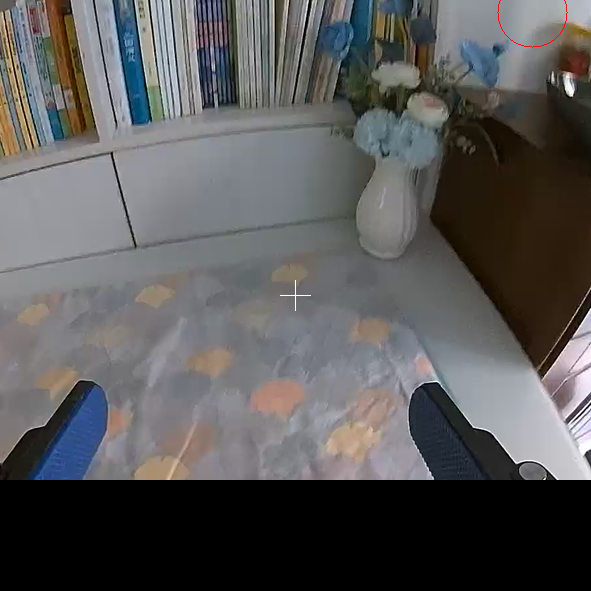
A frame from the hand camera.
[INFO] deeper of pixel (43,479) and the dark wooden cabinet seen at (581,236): dark wooden cabinet seen at (581,236)
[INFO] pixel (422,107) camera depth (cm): 45.0
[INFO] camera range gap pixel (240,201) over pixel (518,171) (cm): 16.8
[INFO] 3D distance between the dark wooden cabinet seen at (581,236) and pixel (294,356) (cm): 34.8
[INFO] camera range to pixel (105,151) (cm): 50.9
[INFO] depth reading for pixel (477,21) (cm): 50.9
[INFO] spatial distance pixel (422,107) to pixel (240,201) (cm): 30.3
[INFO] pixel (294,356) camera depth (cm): 44.1
